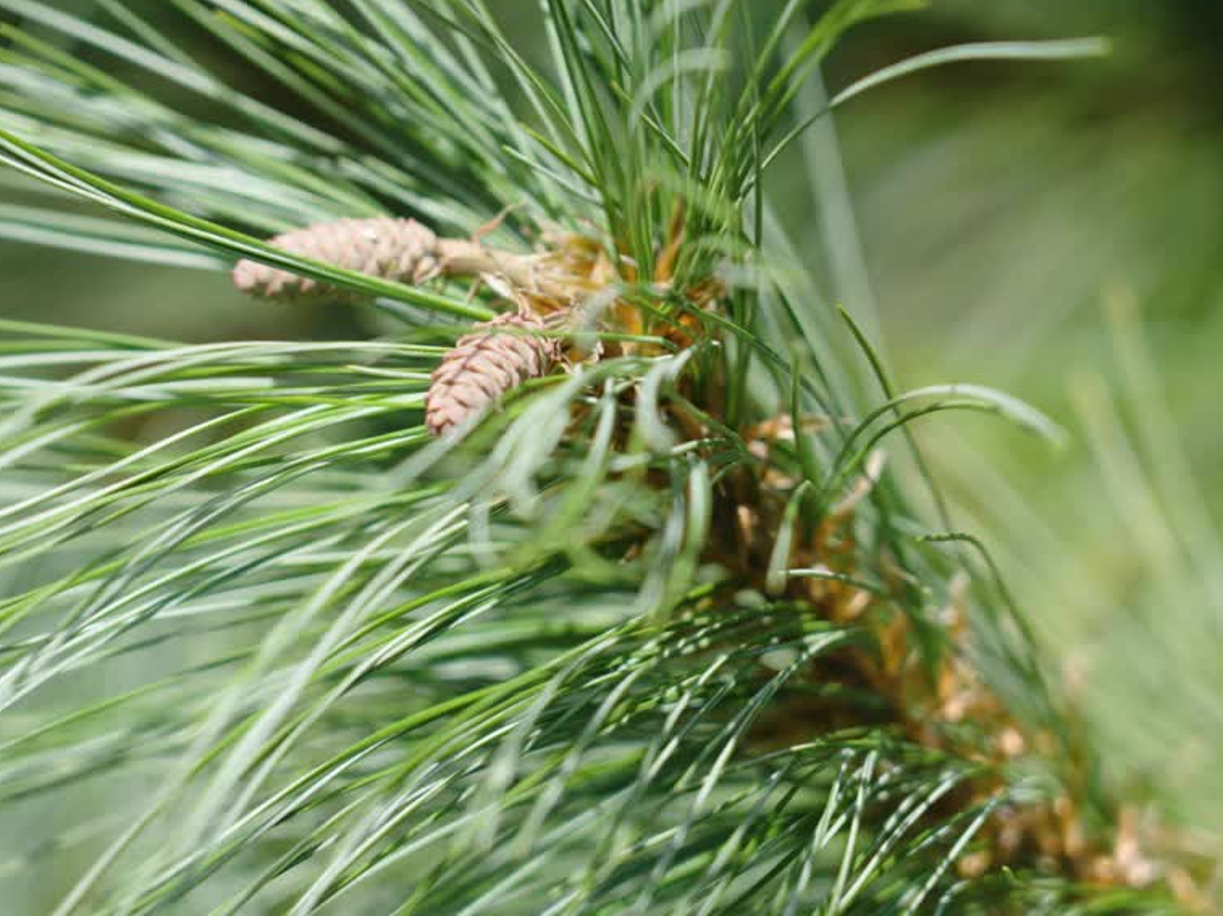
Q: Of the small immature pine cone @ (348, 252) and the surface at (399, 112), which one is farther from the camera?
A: the surface at (399, 112)
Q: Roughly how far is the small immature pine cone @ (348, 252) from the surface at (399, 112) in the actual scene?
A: around 4.0cm
